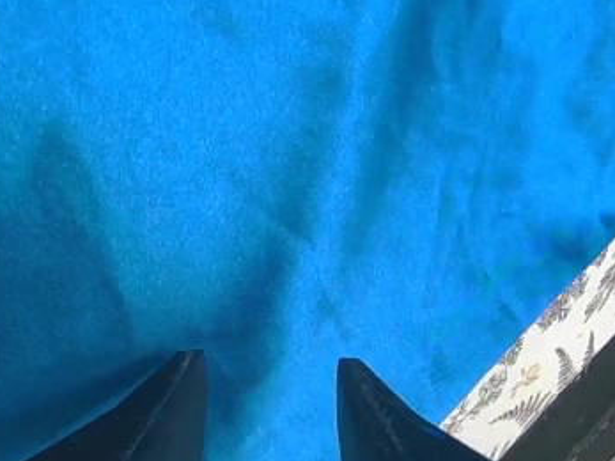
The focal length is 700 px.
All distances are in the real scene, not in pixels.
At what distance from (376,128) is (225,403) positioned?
0.074 m

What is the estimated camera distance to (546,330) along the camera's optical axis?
0.931ft

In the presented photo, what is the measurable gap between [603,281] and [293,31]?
0.216 m

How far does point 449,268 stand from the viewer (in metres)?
0.207

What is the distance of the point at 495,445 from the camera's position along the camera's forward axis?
0.986ft

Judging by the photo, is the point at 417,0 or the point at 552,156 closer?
the point at 417,0

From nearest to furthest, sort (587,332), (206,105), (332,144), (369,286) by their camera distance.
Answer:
(206,105), (332,144), (369,286), (587,332)

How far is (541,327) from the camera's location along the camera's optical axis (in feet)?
0.917

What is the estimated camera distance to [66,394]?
13.7 centimetres

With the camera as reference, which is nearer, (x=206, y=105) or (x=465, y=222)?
(x=206, y=105)

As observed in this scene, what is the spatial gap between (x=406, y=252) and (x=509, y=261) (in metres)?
0.051

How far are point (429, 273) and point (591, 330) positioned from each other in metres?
0.151

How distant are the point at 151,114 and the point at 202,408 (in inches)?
2.26

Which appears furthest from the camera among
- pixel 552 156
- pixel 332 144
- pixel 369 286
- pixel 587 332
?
pixel 587 332

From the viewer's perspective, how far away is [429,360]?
21.8 cm

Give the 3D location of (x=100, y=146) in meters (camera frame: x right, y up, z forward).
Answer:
(-0.037, 0.015, 0.123)

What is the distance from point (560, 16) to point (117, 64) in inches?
4.87

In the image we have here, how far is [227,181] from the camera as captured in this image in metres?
0.142

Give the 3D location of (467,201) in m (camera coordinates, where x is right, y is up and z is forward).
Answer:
(0.045, 0.008, 0.200)

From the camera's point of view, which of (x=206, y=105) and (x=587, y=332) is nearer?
(x=206, y=105)

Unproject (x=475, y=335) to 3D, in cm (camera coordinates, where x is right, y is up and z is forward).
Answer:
(5.5, -3.5, 22.9)

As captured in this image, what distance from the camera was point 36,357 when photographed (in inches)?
5.09

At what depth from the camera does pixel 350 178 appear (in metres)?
0.164
